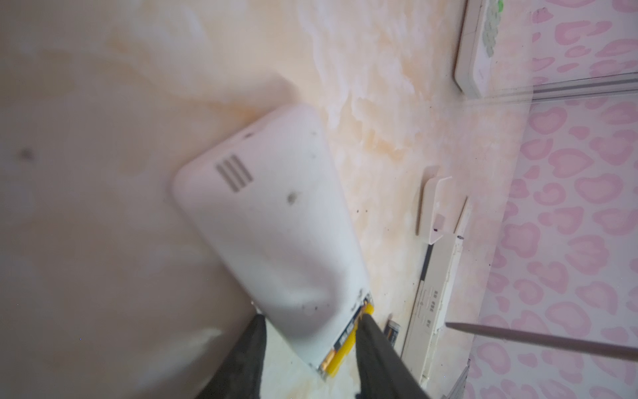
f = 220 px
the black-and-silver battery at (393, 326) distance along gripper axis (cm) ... 6
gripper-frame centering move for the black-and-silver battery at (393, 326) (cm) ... right: 7, down: 9
